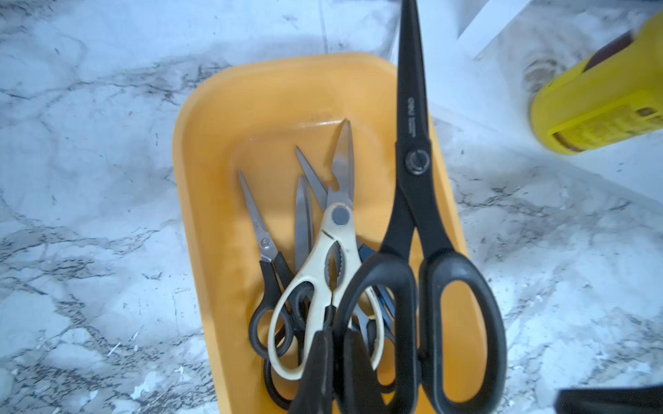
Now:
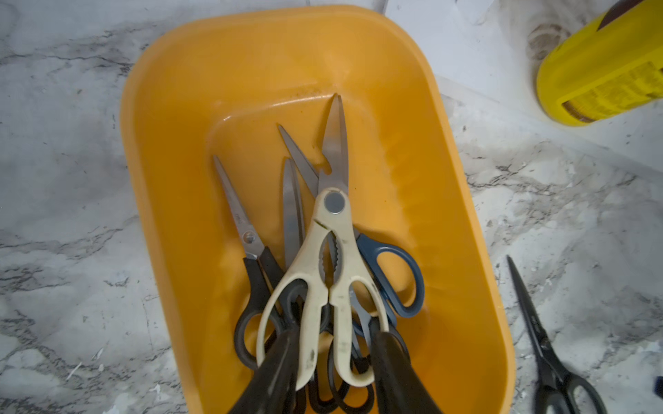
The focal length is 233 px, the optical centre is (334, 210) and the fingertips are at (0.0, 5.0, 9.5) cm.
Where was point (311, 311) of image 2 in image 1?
[316, 311]
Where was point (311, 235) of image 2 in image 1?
[319, 244]
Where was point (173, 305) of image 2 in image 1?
[205, 298]
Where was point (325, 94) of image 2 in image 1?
[336, 119]
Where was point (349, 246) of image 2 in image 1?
[351, 255]
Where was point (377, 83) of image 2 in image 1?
[382, 113]
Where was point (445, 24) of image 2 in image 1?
[447, 59]
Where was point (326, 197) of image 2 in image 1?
[333, 211]
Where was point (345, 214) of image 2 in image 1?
[349, 226]
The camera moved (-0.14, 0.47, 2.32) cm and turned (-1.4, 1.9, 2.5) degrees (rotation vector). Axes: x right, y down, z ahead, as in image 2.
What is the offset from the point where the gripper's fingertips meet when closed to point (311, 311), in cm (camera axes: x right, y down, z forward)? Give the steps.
Match in image 1: (316, 311)
Lens distortion: small
Without the rotation = (316, 311) rotated by (1.4, -1.9, -2.5) degrees = (313, 305)
Parallax in y = 305 − 311 = -6 px, too small to triangulate
Depth by eye ≈ 14.7 cm
Right of the camera ≈ -1.5 cm
Down from the camera ≈ 6.0 cm
From the fingertips = (right, down, depth) − fingertips = (-1.5, 6.0, 14.7) − (0.0, 5.0, 9.5) = (-1.5, 1.0, 5.2) cm
Between the fingers? no
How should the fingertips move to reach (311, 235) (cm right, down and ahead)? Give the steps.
Match in image 1: (319, 244)
Lens distortion: small
Without the rotation = (319, 244) rotated by (1.4, -1.9, -2.5) degrees = (313, 239)
Parallax in y = 239 − 235 = 4 px, too small to triangulate
Depth by eye ≈ 15.9 cm
Right of the camera = (x − centre x) × depth ÷ focal length = (311 − 334) × 15.9 ÷ 233 = -1.6 cm
Down from the camera = (y − centre y) × depth ÷ focal length = (235 − 210) × 15.9 ÷ 233 = 1.7 cm
From the fingertips = (right, down, depth) − fingertips = (-1.6, 1.7, 15.9) − (0.0, 5.0, 9.5) = (-1.6, -3.3, 6.4) cm
Between the fingers? no
